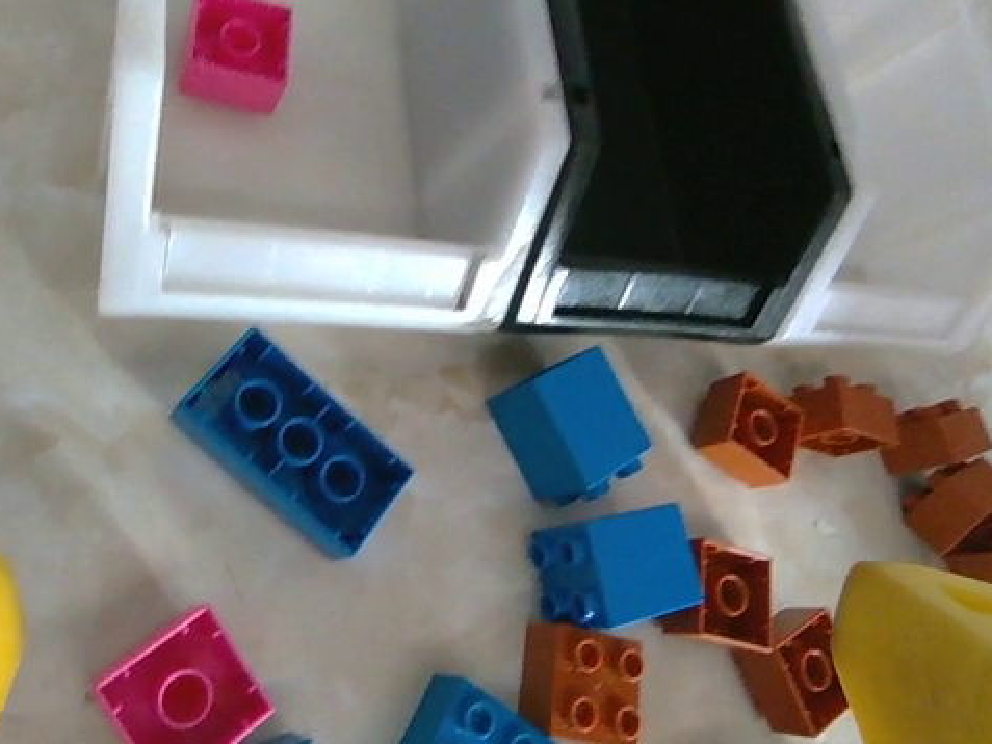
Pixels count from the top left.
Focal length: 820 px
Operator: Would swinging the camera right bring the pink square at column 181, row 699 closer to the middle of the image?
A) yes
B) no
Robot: B
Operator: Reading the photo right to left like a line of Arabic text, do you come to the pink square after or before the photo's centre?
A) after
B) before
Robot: A
